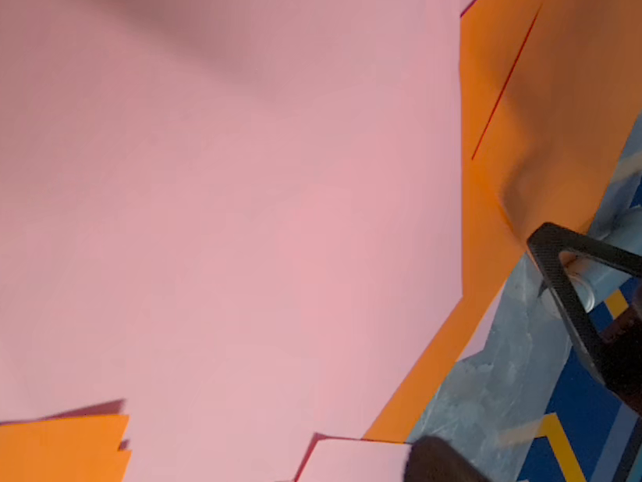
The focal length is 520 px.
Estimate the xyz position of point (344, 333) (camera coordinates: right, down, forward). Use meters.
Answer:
(0.006, 0.036, 0.240)

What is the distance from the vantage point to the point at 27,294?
0.107 meters

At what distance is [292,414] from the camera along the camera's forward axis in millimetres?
228

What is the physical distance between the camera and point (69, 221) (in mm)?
109

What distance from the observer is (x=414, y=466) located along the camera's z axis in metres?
0.111

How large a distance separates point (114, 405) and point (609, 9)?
14.98 inches

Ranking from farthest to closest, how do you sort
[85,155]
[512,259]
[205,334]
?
[512,259], [205,334], [85,155]

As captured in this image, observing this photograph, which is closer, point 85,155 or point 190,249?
point 85,155

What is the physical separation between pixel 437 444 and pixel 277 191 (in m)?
0.083

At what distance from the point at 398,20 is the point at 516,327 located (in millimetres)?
326

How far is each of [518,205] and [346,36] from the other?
230 mm

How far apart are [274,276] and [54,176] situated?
0.094 m

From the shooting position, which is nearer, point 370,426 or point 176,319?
point 176,319

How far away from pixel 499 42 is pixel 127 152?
0.206 m

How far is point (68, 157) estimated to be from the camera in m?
0.103

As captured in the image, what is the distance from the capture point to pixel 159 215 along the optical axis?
0.131 metres

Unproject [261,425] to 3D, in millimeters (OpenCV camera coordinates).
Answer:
(-25, 65, 211)

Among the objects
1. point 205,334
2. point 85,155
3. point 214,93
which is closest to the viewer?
point 85,155

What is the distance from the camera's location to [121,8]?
0.332ft

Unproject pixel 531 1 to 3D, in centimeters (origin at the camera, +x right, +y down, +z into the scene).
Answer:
(9.5, -10.9, 28.0)

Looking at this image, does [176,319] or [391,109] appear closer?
[176,319]

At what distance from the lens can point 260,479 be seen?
224mm

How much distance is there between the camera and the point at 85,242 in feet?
0.377
